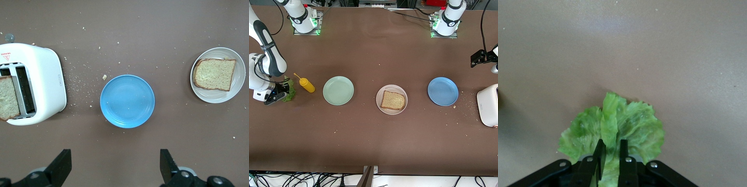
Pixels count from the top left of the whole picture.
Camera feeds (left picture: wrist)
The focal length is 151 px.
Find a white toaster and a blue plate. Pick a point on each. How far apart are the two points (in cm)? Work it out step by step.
White toaster: pixel (43, 73), depth: about 41.4 cm
Blue plate: pixel (127, 101), depth: about 56.5 cm
Offset in the image plane: about 24.9 cm
Depth offset = 56.5 - 41.4 = 15.1 cm
Distance = sqrt(offset in the image plane^2 + depth offset^2) = sqrt(24.9^2 + 15.1^2) = 29.1 cm
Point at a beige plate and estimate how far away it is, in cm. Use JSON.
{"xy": [238, 62], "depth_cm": 53.0}
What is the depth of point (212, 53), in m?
0.533
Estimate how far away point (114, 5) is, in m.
0.514
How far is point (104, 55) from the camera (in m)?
0.543
